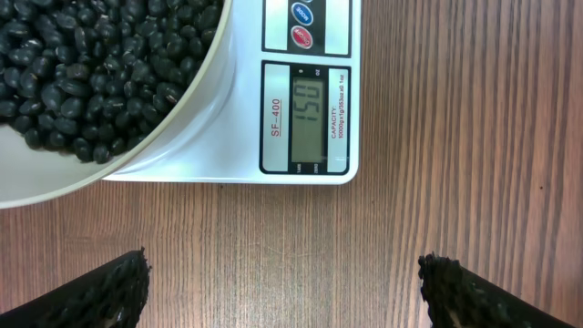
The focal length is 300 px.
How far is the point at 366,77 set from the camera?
0.657 feet

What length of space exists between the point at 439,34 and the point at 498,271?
17.0 centimetres

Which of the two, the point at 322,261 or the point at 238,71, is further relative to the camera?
the point at 322,261

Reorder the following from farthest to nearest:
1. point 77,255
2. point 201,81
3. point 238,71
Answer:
point 77,255 > point 238,71 > point 201,81

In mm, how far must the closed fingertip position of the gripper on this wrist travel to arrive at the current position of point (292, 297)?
118

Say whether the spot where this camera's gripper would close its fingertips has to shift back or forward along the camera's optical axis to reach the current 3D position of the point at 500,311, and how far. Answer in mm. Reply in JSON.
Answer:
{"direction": "back", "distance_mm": 30}

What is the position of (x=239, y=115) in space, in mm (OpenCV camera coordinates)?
(-31, -29, 174)

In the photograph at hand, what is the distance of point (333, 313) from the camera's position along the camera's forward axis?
0.200 m

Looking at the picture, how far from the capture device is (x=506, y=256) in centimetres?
20.4

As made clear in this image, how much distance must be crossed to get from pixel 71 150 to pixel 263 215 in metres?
0.113

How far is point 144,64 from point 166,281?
0.139 meters

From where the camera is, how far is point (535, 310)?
0.062 metres

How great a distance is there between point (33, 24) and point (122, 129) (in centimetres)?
6.9

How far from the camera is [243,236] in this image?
19.8 centimetres

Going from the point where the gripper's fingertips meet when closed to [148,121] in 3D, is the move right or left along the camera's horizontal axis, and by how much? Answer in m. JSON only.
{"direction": "left", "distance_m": 0.065}

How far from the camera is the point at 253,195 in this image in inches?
7.81

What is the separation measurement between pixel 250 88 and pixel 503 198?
18.7 centimetres

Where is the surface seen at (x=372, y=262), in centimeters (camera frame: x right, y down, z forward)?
(5.4, 6.7, 20.1)

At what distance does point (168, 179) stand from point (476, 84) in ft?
0.697

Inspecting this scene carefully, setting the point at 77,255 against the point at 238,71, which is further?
the point at 77,255

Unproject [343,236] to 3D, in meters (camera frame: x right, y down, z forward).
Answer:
(0.035, 0.048, 0.200)

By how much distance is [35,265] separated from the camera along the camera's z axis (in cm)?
19.5

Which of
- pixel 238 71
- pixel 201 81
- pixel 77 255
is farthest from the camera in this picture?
pixel 77 255

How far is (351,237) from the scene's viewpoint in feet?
0.658

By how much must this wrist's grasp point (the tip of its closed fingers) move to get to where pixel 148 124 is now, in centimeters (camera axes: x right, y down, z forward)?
(-6.6, -5.3, 4.2)

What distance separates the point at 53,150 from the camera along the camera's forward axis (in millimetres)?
145

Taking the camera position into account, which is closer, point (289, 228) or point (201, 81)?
point (201, 81)
